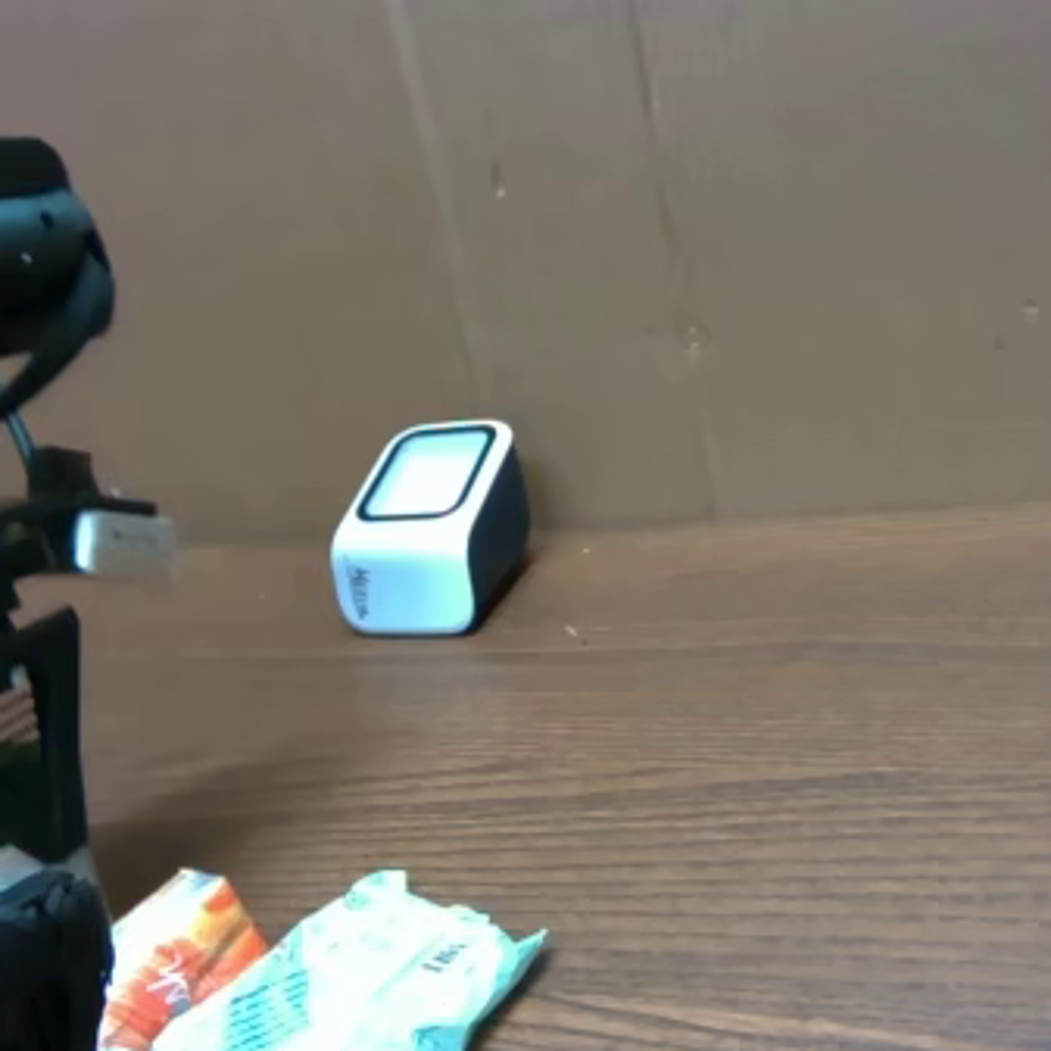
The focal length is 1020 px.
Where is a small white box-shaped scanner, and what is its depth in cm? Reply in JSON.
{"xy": [428, 550], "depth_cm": 56.1}
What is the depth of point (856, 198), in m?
0.557
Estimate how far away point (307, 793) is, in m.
0.461
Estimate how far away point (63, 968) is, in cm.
8.8
